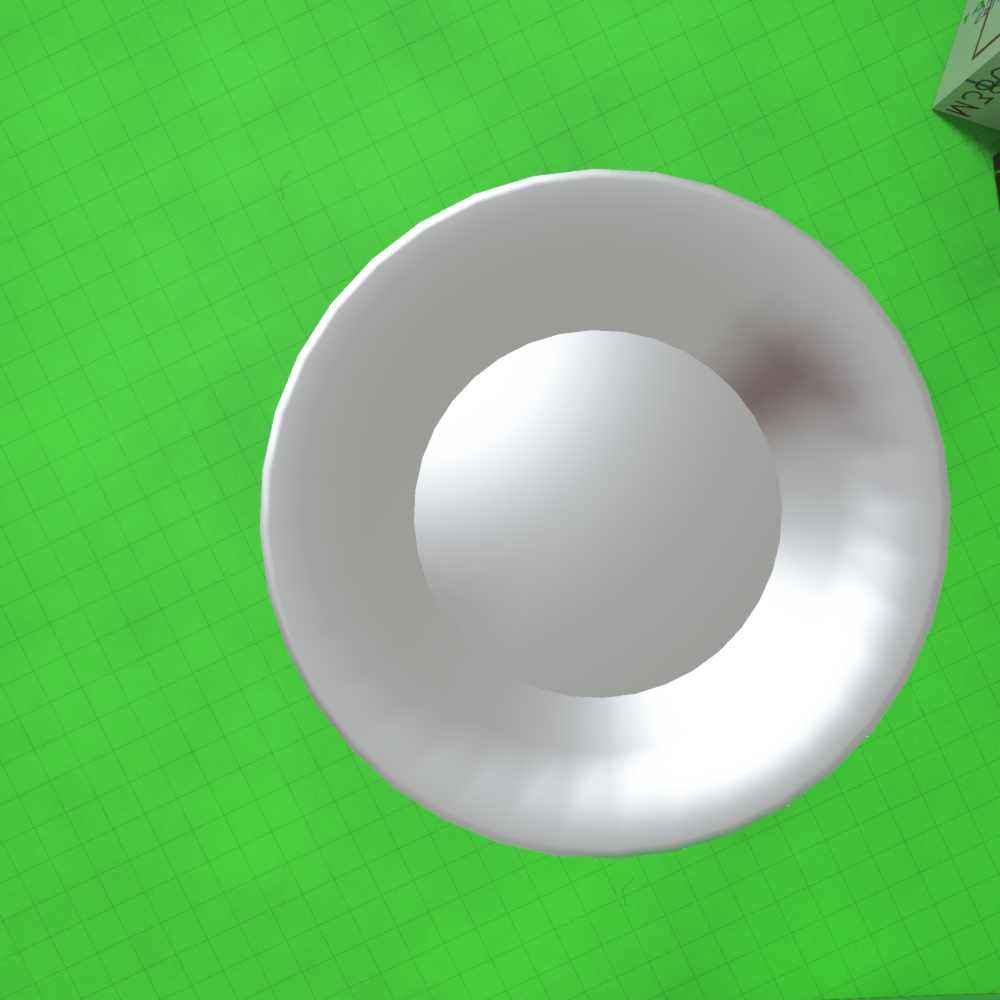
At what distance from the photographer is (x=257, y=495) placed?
272 mm

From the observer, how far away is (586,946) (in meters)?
0.276

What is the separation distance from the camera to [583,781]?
260mm

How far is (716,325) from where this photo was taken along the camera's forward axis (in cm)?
26.2

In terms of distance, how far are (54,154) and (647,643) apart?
0.254 metres

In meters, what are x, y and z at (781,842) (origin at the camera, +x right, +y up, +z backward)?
(0.095, -0.116, -0.275)

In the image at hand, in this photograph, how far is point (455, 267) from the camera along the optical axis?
0.253 meters

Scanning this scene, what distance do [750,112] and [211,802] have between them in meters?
0.292

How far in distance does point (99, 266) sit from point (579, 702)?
215 mm

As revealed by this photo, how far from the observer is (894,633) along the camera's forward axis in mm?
253

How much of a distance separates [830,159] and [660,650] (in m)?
0.171

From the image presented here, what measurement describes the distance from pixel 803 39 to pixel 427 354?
0.529ft

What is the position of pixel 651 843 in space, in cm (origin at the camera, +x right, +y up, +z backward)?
(4.7, -10.7, -25.3)

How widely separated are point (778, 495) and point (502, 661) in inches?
4.17

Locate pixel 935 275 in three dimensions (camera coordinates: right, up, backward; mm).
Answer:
(144, 74, -269)

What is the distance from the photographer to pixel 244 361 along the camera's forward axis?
27.1 centimetres

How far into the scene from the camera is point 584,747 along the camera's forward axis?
265mm

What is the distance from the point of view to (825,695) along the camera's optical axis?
0.257m
